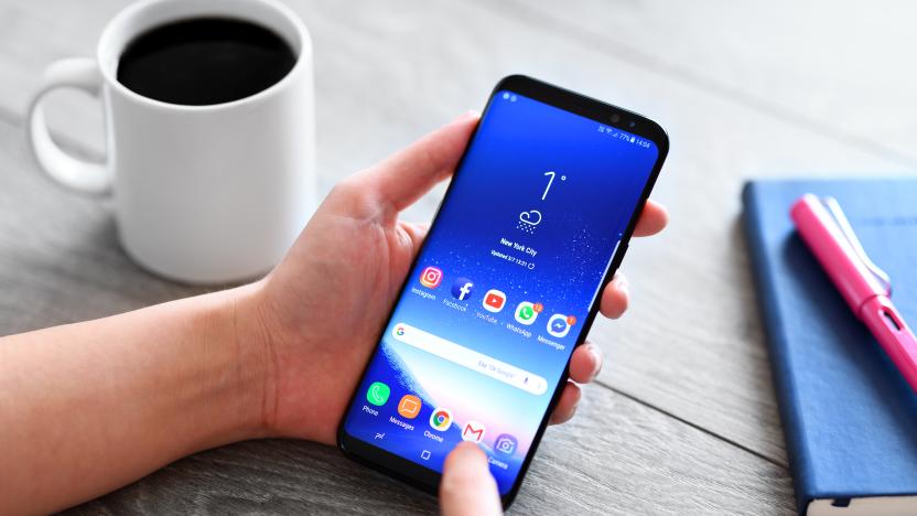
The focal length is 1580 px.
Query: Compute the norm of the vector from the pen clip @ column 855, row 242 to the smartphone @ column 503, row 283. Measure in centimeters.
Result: 13.9 cm
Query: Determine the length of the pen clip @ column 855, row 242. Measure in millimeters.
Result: 43 mm
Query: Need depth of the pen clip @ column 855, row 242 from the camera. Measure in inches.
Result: 22.3 in
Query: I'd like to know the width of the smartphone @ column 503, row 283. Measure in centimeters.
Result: 6.0 cm
